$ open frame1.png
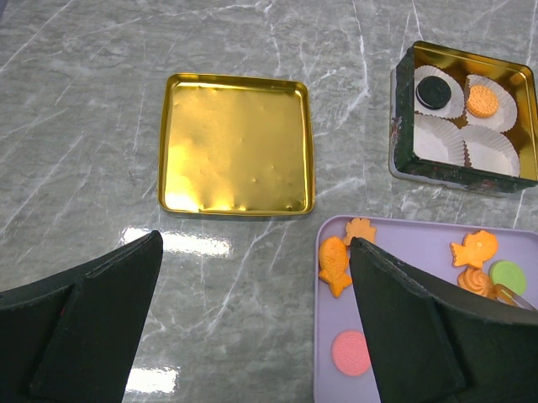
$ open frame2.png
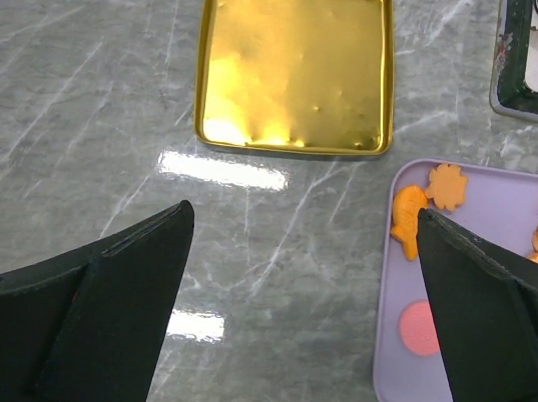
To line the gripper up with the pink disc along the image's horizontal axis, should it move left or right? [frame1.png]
right
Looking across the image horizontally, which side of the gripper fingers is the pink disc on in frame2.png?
right
